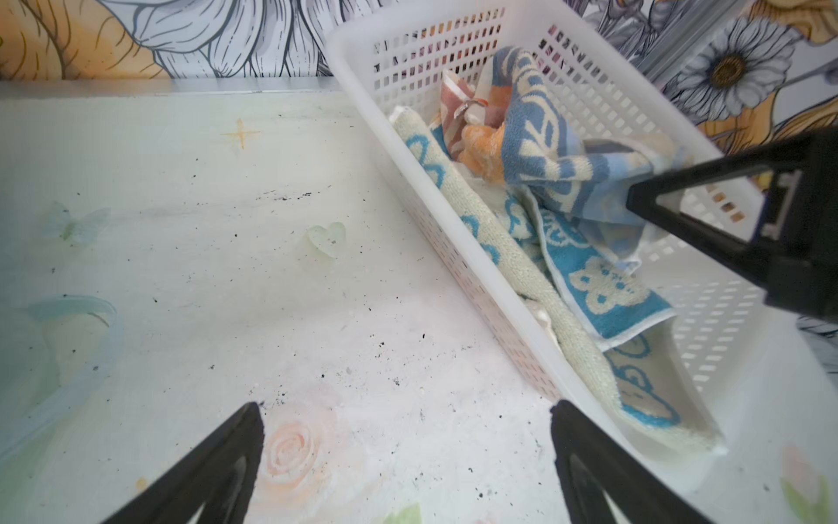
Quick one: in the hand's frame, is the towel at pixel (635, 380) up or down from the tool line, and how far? down: 7.2 centimetres
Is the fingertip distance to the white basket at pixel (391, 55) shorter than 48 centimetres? yes
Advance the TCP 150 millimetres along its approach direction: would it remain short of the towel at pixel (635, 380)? no
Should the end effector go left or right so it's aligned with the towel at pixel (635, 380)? right
